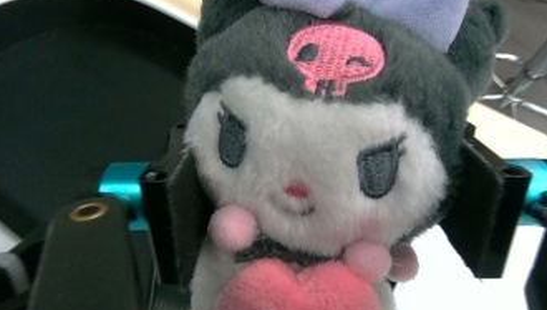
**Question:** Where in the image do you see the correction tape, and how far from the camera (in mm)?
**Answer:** not visible

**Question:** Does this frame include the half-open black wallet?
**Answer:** no

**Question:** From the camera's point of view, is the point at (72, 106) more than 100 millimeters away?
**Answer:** yes

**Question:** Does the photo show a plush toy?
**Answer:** yes

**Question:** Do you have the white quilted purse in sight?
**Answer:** no

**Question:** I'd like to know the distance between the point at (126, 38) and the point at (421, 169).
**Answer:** 246 millimeters

